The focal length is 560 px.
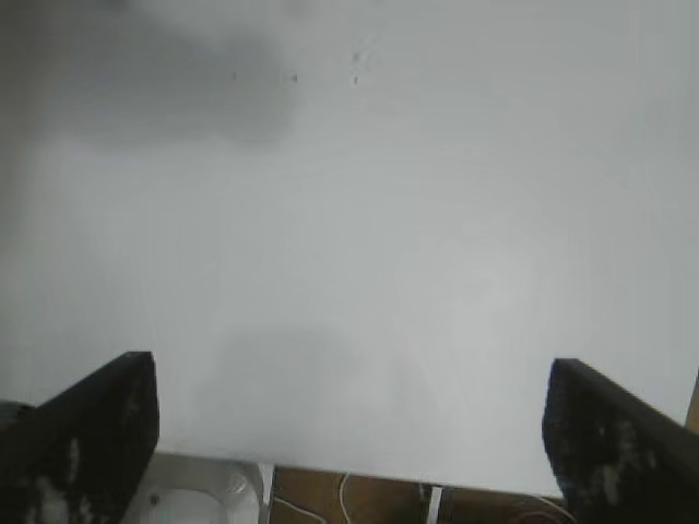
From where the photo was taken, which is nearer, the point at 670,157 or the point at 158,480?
the point at 670,157

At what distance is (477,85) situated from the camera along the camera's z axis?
0.34m

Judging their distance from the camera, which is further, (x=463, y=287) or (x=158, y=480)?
(x=158, y=480)

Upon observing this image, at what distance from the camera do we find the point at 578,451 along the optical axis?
0.11 metres

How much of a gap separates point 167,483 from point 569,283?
0.50 metres

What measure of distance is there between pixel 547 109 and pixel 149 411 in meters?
0.30

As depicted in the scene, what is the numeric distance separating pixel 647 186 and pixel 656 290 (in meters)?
0.07

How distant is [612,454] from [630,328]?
0.963 feet

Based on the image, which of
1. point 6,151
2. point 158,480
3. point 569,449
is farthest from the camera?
point 158,480

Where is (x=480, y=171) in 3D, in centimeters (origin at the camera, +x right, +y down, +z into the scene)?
(7.8, -4.8, 34.7)

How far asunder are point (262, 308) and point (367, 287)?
0.220 feet

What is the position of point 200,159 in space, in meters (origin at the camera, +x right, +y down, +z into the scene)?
(-0.093, -0.055, 0.341)

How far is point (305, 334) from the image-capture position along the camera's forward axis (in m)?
0.35

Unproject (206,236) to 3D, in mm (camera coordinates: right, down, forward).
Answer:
(-90, -8, 346)

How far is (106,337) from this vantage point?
35.0 cm

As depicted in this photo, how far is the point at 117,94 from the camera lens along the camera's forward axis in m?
0.34

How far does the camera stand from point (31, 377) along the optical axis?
0.35m

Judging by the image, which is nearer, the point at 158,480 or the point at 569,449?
the point at 569,449

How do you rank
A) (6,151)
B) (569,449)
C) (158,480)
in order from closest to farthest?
(569,449) < (6,151) < (158,480)

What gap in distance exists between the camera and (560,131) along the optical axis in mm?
346

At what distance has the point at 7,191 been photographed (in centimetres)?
34.0

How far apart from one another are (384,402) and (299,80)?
0.683ft

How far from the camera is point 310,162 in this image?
0.34 metres
